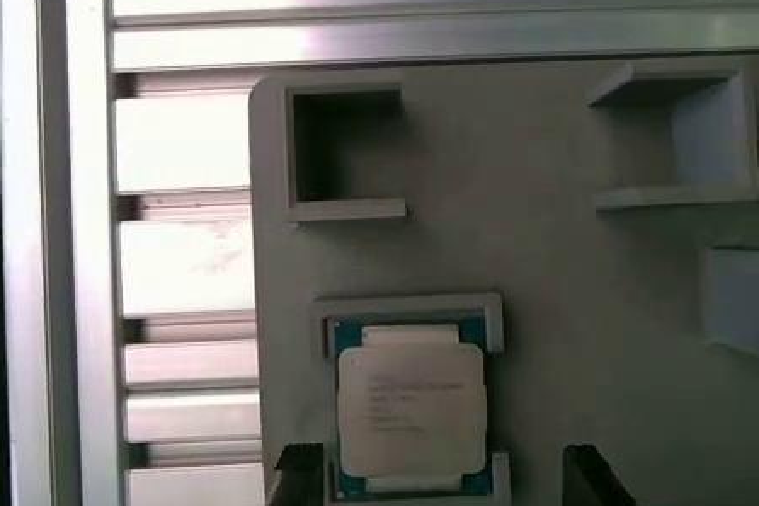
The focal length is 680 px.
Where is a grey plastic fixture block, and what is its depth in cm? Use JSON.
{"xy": [705, 101], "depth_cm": 19.3}
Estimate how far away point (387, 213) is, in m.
0.174
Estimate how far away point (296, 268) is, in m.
0.212
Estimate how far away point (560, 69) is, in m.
0.216
